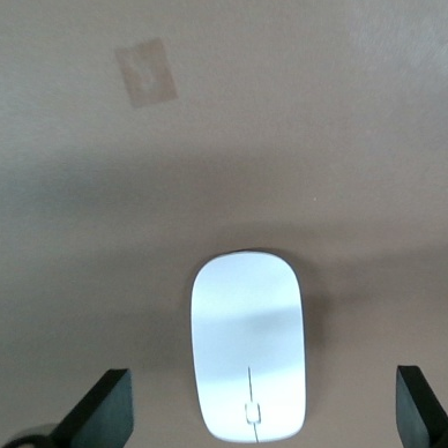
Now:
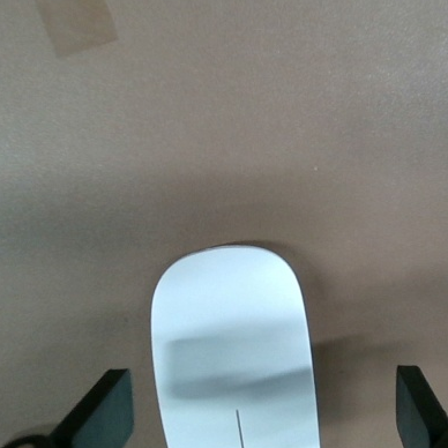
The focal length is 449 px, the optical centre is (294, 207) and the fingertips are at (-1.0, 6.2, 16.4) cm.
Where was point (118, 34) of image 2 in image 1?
[178, 94]
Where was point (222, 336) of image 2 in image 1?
[239, 319]
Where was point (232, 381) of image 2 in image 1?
[246, 346]
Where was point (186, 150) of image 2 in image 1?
[221, 180]
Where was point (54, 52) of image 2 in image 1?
[130, 103]
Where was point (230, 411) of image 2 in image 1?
[243, 367]
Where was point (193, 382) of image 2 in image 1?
[218, 347]
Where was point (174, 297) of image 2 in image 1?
[207, 290]
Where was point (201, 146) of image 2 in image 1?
[232, 178]
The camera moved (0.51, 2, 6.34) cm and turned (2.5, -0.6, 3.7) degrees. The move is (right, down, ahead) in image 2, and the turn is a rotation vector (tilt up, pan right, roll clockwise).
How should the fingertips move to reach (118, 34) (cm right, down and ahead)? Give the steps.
Same point in image 1: (178, 94)
Lens distortion: small
With the camera's turn undone = (178, 94) rotated by (-2.5, 0.6, -3.7) degrees = (178, 122)
Parallax in y = 122 - 34 = 88 px
Pixels from centre = 122 - 207 = -85 px
Depth = (focal length * move down - pixels from centre * move ahead) / parallax = (449 * 2 - (-85) * 6.34) / 88 = (898 - (-538.9)) / 88 = 1436.9 / 88 = 16.3 cm
Right of the camera = (x - centre x) * depth / focal length = (118 - 294) * 16.3 / 449 = -6.4 cm
Down from the camera = (y - centre y) * depth / focal length = (34 - 207) * 16.3 / 449 = -6.3 cm
From the fingertips = (right, down, depth) - fingertips = (-6.4, -6.3, 16.3) - (-1.0, 6.2, 16.4) = (-5.4, -12.5, -0.1) cm
Would the fingertips close on that exact spot? no
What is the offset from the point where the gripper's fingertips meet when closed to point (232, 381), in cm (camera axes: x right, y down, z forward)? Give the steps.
Same point in image 1: (246, 346)
Lens distortion: small
With the camera's turn undone = (246, 346) rotated by (-2.5, 0.6, -3.7) degrees = (260, 370)
Parallax in x = 260 - 232 = 28 px
Pixels from centre = 260 - 294 = -34 px
Depth = (focal length * move right - pixels from centre * move ahead) / parallax = (449 * 0.51 - (-34) * 6.34) / 28 = (228.99 - (-215.56)) / 28 = 444.55 / 28 = 15.9 cm
Right of the camera = (x - centre x) * depth / focal length = (232 - 294) * 15.9 / 449 = -2.2 cm
Down from the camera = (y - centre y) * depth / focal length = (381 - 207) * 15.9 / 449 = 6.2 cm
From the fingertips = (right, down, depth) - fingertips = (-2.2, 6.2, 15.9) - (-1.0, 6.2, 16.4) = (-1.2, 0.0, -0.5) cm
Would the fingertips close on that exact spot? yes
